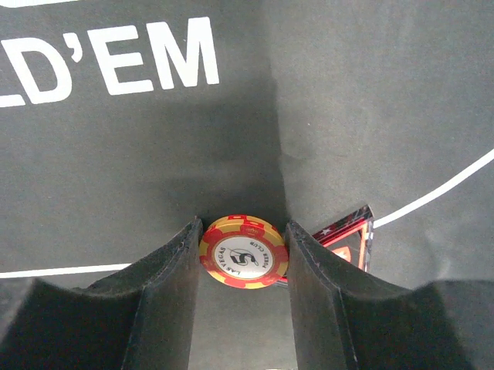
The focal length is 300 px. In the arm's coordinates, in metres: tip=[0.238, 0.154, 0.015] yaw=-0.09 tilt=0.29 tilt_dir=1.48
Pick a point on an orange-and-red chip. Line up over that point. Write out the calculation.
Orange-and-red chip: at (242, 250)
Spot straight below the gripper: (244, 228)
Error right in the image ~ 0.000 m
Error up in the image ~ -0.001 m
Image right, in the arm's axes = (cos(yaw), sin(yaw)) = (cos(-0.09), sin(-0.09)) = (0.996, -0.090)
Image up, in the arm's axes = (-sin(yaw), cos(yaw)) = (0.090, 0.996)
Move = error right * image right + error up * image up = 0.000 * (0.996, -0.090) + (-0.001) * (0.090, 0.996) = (0.000, -0.001) m
Target = tip + move = (0.238, 0.154) + (0.000, -0.001) = (0.238, 0.153) m
Distance to move = sqrt(0.000**2 + (-0.001)**2) = 0.001 m
Lined up to begin with (within 0.02 m)? 0.001 < 0.02, so yes
